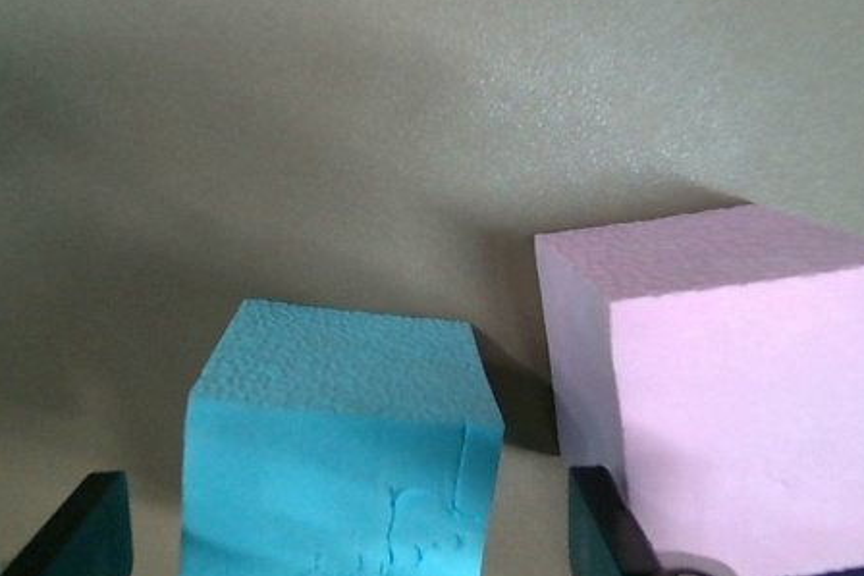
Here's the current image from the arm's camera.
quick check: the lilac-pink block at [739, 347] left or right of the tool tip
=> right
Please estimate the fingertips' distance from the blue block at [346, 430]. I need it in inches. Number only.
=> 1.3
